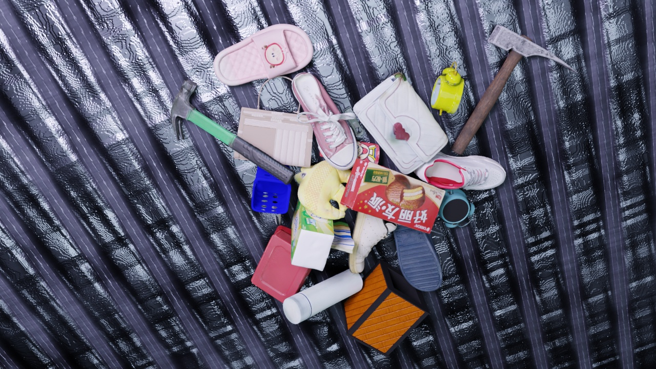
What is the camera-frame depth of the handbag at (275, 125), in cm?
108.3
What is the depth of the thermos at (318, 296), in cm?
119.7
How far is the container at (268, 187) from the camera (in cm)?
111.1
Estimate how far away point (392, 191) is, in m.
1.059
